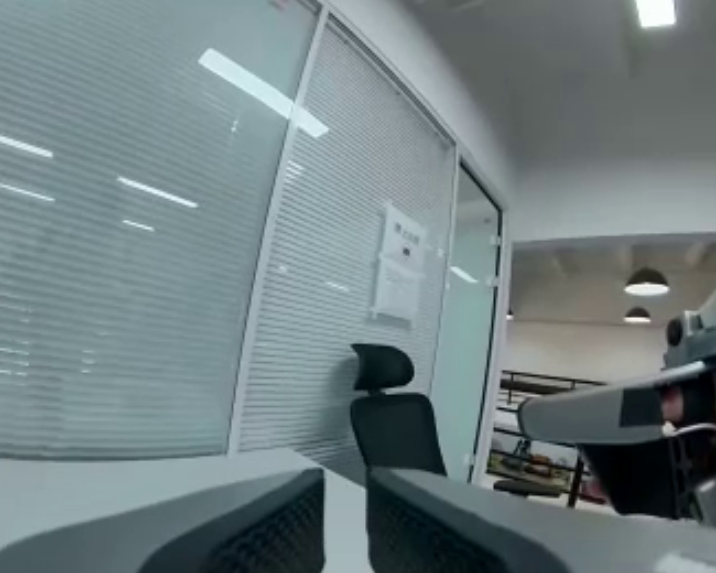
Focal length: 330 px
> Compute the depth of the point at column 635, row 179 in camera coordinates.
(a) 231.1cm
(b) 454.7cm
(a) 231.1cm
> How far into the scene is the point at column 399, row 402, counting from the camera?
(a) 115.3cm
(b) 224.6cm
(a) 115.3cm
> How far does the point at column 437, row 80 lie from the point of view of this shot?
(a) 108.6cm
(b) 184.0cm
(b) 184.0cm
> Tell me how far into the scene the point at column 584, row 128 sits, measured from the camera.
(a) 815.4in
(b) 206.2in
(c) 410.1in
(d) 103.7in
(d) 103.7in
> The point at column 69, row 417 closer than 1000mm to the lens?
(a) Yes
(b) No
(a) Yes
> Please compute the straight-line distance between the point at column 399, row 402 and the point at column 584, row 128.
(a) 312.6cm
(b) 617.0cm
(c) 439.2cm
(a) 312.6cm
